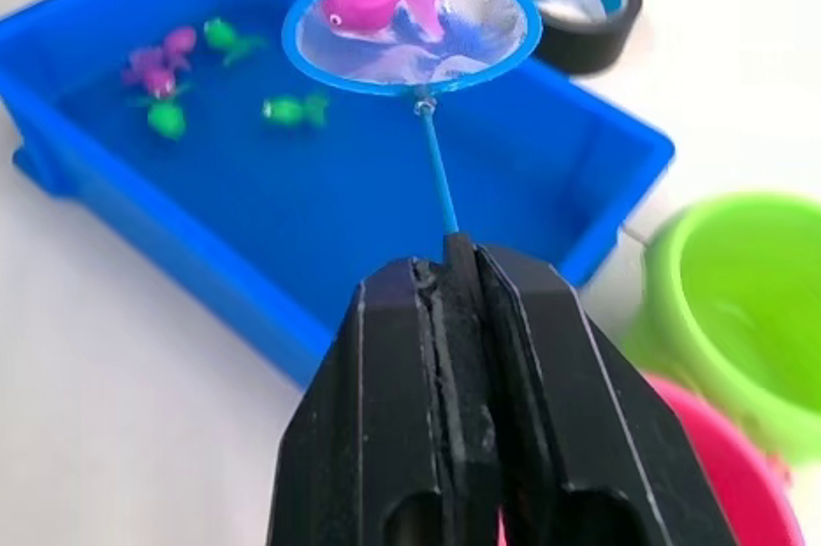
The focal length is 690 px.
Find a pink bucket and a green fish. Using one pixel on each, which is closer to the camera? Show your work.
Pink bucket: pixel (746, 485), depth ≈ 22.1 cm
Green fish: pixel (285, 111), depth ≈ 37.9 cm
Depths: 22.1 < 37.9
Closer: pink bucket
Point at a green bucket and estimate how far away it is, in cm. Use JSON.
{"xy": [781, 309], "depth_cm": 31.0}
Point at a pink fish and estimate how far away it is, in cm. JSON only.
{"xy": [359, 6], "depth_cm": 20.9}
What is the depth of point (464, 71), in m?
0.196
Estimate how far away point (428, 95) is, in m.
0.203
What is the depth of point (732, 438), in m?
0.224
